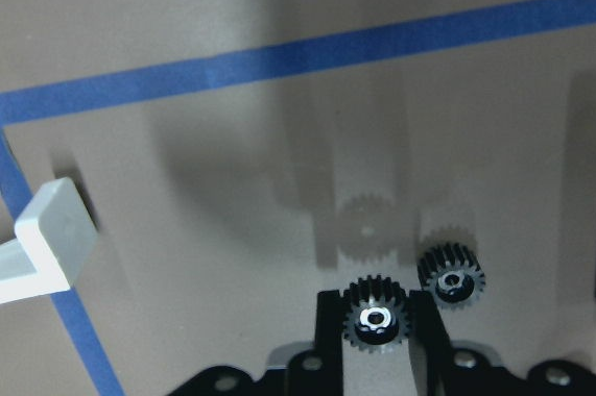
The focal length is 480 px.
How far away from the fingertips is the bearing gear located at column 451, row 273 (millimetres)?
30
